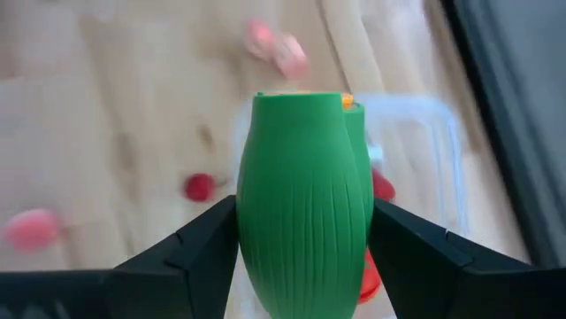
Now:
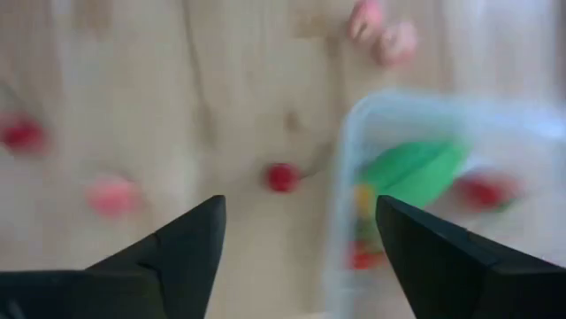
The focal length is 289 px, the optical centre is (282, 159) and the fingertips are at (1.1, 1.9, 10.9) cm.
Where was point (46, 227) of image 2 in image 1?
out of view
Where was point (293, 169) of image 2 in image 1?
[211, 178]
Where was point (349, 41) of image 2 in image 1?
[250, 58]
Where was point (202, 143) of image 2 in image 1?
[123, 167]
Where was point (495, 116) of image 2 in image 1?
[387, 110]
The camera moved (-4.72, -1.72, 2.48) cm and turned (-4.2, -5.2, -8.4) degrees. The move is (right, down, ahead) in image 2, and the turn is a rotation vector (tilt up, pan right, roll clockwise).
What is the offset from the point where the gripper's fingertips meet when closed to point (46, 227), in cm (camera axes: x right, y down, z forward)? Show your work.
In image 1: out of view, so can't triangulate
Estimated depth: about 21.3 cm
Right of the camera: about -17.7 cm
Down from the camera: about 5.1 cm
From the fingertips = (right, down, depth) - fingertips = (-17.7, 5.1, 21.3) - (1.1, 1.9, 10.9) = (-18.8, 3.2, 10.4) cm
Is that point where the fingertips would close? no
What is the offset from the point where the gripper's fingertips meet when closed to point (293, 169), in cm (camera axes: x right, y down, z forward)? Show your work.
In image 1: (211, 178)
Lens distortion: small
Corrected for the turn = (211, 178) rotated by (4.2, 5.2, 8.4) degrees = (238, 148)
Disparity in x = 238 - 293 = -55 px
Pixels from centre = 238 - 282 = -44 px
Depth = (focal length * move right - pixels from centre * move ahead) / disparity = (289 * (-4.72) - (-44) * 2.48) / (-55) = (-1364.08 - (-109.12)) / (-55) = -1254.96 / (-55) = 22.8 cm
Right of the camera = (x - centre x) * depth / focal length = (293 - 282) * 22.8 / 289 = 0.9 cm
Down from the camera = (y - centre y) * depth / focal length = (169 - 159) * 22.8 / 289 = 0.8 cm
From the fingertips = (right, down, depth) - fingertips = (0.9, 0.8, 22.8) - (1.1, 1.9, 10.9) = (-0.2, -1.1, 11.9) cm
Is that point where the fingertips would close? no
